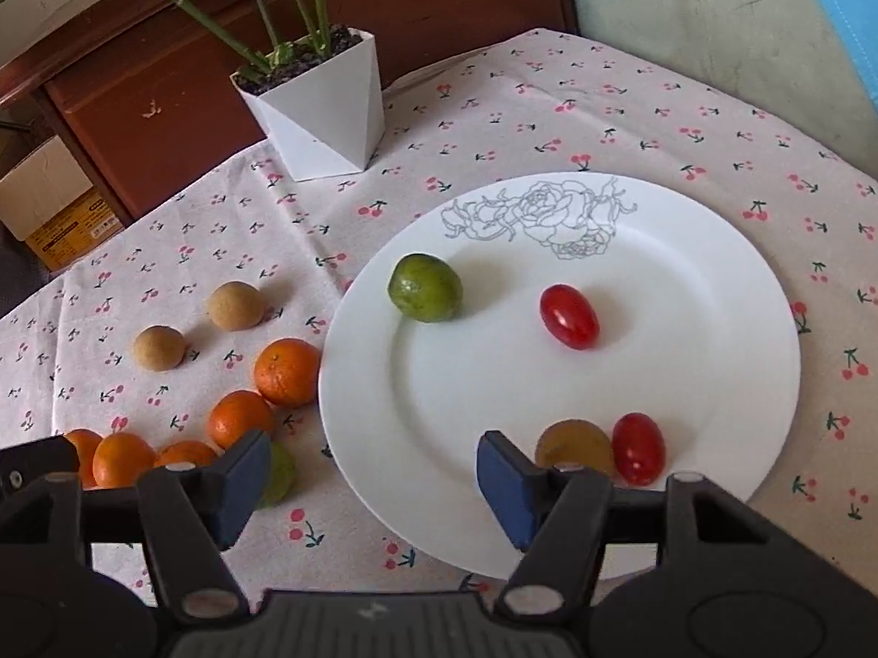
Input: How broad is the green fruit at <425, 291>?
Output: 1.3 inches
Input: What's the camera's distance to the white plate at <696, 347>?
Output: 7.6 inches
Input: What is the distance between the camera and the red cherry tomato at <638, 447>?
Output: 6.4 inches
